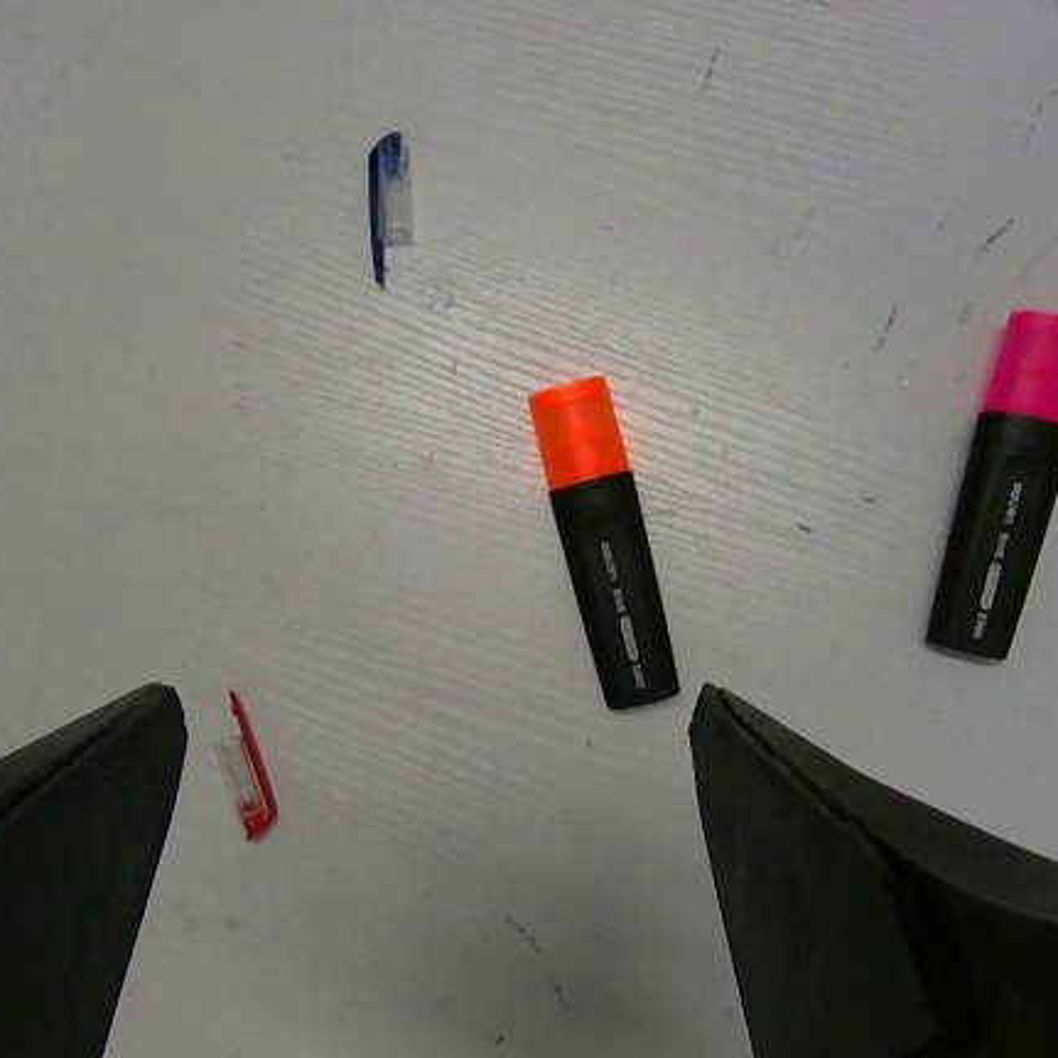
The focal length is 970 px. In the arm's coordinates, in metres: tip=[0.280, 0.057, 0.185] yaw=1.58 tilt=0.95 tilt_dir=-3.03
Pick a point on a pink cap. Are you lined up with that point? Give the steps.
Pink cap: pixel (1046, 349)
Where the gripper would land, going straight down: (533, 682)
Gap right in the image ≈ 0.157 m
Gap up in the image ≈ 0.102 m
Image right, in the arm's axes = (cos(yaw), sin(yaw)) = (cos(1.58), sin(1.58)) = (-0.009, 1.000)
Image up, in the arm's axes = (-sin(yaw), cos(yaw)) = (-1.000, -0.009)
Move = gap right × image right + gap up × image up = 0.157 × (-0.009, 1.000) + 0.102 × (-1.000, -0.009) = (-0.103, 0.156) m
Goal = tip + move = (0.280, 0.057) + (-0.103, 0.156) = (0.177, 0.213) m
Distance to move = √((-0.103)² + 0.156²) = 0.187 m
Lined up (within 0.02 m)? 0.187 ≥ 0.02, so no
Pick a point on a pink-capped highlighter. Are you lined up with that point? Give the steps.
Pink-capped highlighter: pixel (1024, 430)
Where the gripper would land, going straight down: (533, 682)
Gap right in the image ≈ 0.150 m
Gap up in the image ≈ 0.077 m
Image right, in the arm's axes = (cos(yaw), sin(yaw)) = (cos(1.58), sin(1.58)) = (-0.009, 1.000)
Image up, in the arm's axes = (-sin(yaw), cos(yaw)) = (-1.000, -0.009)
Move = gap right × image right + gap up × image up = 0.150 × (-0.009, 1.000) + 0.077 × (-1.000, -0.009) = (-0.078, 0.149) m
Goal = tip + move = (0.280, 0.057) + (-0.078, 0.149) = (0.202, 0.206) m
Distance to move = √((-0.078)² + 0.149²) = 0.168 m
Lined up (within 0.02 m)? 0.168 ≥ 0.02, so no
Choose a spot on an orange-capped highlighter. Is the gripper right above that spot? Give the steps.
Orange-capped highlighter: pixel (600, 516)
Where the gripper would land, going straight down: (533, 682)
Gap right in the image ≈ 0.022 m
Gap up in the image ≈ 0.053 m
Image right, in the arm's axes = (cos(yaw), sin(yaw)) = (cos(1.58), sin(1.58)) = (-0.009, 1.000)
Image up, in the arm's axes = (-sin(yaw), cos(yaw)) = (-1.000, -0.009)
Move = gap right × image right + gap up × image up = 0.022 × (-0.009, 1.000) + 0.053 × (-1.000, -0.009) = (-0.053, 0.022) m
Goal = tip + move = (0.280, 0.057) + (-0.053, 0.022) = (0.227, 0.079) m
Distance to move = √((-0.053)² + 0.022²) = 0.057 m
Lined up (within 0.02 m)? 0.057 ≥ 0.02, so no
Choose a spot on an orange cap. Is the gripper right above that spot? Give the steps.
Orange cap: pixel (578, 423)
Where the gripper would land, going straight down: (533, 682)
Gap right in the image ≈ 0.016 m
Gap up in the image ≈ 0.083 m
Image right, in the arm's axes = (cos(yaw), sin(yaw)) = (cos(1.58), sin(1.58)) = (-0.009, 1.000)
Image up, in the arm's axes = (-sin(yaw), cos(yaw)) = (-1.000, -0.009)
Move = gap right × image right + gap up × image up = 0.016 × (-0.009, 1.000) + 0.083 × (-1.000, -0.009) = (-0.083, 0.015) m
Goal = tip + move = (0.280, 0.057) + (-0.083, 0.015) = (0.197, 0.072) m
Distance to move = √((-0.083)² + 0.015²) = 0.084 m
Lined up (within 0.02 m)? 0.084 ≥ 0.02, so no
